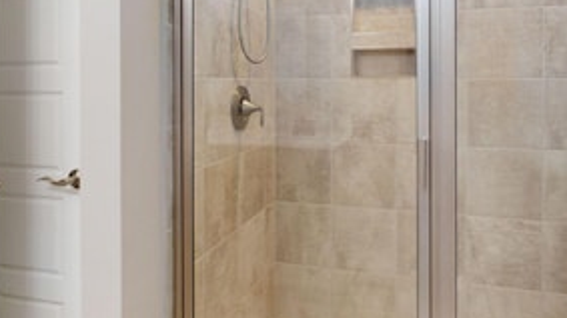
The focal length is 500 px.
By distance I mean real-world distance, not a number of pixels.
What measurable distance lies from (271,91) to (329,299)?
0.91 meters

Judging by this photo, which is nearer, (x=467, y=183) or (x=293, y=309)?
(x=467, y=183)

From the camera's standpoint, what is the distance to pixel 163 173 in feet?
5.29

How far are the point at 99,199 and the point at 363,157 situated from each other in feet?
3.42

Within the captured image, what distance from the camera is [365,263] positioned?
6.85 ft

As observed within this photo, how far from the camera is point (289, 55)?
1.99 m

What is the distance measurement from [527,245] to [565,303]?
0.89ft

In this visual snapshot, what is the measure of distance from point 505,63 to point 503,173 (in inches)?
16.9

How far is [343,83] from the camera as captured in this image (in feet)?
6.60

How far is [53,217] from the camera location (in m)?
1.78

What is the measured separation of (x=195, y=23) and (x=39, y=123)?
2.12ft

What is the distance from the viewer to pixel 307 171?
2.14m

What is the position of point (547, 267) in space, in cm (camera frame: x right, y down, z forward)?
(105, 41, 205)

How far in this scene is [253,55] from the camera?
1931mm

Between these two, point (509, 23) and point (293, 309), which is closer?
point (509, 23)

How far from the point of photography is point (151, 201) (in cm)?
155

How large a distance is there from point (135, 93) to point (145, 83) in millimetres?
62

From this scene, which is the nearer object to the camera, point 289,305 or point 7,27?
point 7,27

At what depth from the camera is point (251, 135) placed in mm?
1991

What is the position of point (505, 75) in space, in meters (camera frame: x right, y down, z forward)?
(0.86, -0.33, 1.87)

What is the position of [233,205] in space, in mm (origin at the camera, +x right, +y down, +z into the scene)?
(-183, 156, 1937)
